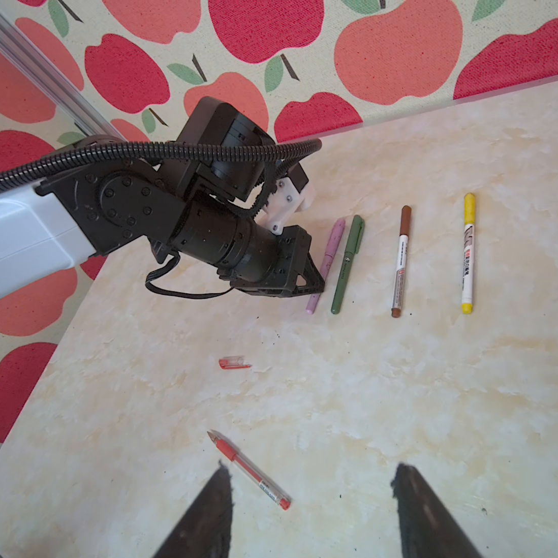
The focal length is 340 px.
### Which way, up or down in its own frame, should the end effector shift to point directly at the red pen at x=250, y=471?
down

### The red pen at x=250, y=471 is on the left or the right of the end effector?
left

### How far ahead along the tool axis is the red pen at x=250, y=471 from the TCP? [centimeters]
18.9

